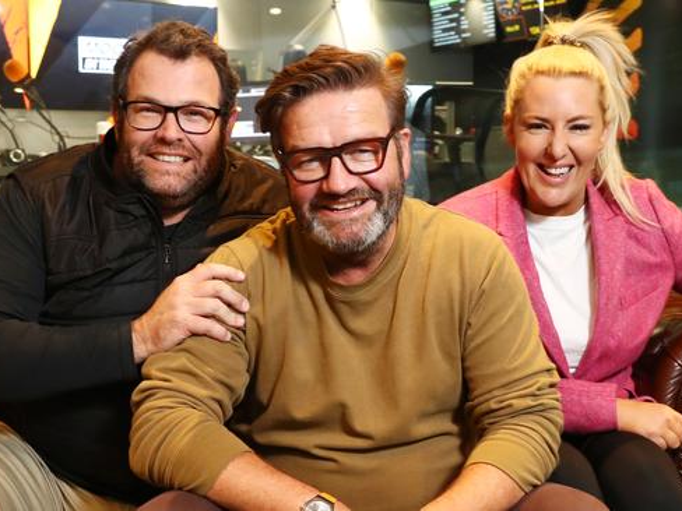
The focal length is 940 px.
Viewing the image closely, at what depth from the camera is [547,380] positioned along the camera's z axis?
5.10 feet

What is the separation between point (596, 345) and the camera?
1.97m

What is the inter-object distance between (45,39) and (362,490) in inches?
156

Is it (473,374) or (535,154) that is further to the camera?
(535,154)

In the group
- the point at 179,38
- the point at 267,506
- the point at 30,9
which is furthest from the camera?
the point at 30,9

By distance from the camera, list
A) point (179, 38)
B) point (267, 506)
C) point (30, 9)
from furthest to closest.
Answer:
point (30, 9) → point (179, 38) → point (267, 506)

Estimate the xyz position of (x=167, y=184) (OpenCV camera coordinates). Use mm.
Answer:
(-334, -135, 1794)

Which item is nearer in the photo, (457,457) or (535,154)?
(457,457)

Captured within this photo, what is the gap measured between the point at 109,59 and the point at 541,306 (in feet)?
12.0

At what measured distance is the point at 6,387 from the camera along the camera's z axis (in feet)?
5.35

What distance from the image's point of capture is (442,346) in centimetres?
157

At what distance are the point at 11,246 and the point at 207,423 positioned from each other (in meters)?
0.60

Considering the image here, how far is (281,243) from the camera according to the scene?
165cm

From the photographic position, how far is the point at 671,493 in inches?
63.7

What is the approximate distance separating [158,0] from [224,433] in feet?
13.3

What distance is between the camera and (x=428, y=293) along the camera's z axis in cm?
156

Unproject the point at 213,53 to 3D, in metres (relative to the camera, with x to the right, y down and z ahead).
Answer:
(-0.26, -0.40, 1.87)

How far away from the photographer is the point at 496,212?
6.73 ft

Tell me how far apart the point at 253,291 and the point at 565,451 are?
703mm

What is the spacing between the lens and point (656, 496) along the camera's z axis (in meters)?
1.63

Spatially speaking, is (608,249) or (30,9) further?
(30,9)

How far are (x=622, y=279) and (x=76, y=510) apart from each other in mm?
1206

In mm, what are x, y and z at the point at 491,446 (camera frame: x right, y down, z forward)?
(235, 298, 1469)
